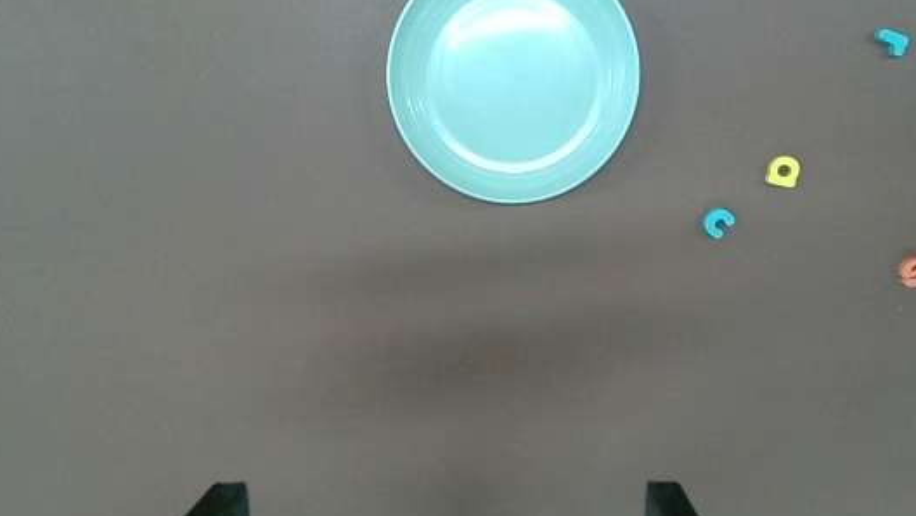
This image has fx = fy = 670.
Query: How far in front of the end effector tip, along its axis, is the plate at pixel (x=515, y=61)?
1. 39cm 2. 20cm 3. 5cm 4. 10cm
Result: 1. 39cm
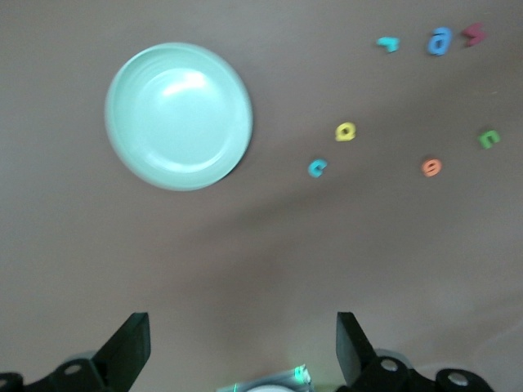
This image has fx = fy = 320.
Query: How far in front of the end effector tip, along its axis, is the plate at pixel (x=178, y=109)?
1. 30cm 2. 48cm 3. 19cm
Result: 1. 30cm
